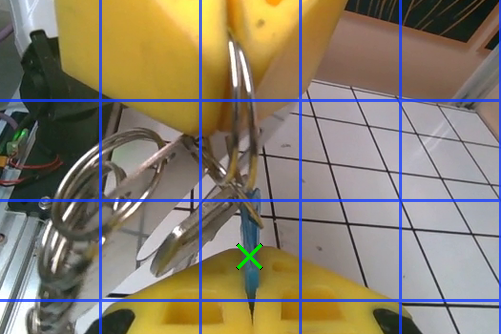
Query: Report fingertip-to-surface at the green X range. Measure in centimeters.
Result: 1.6
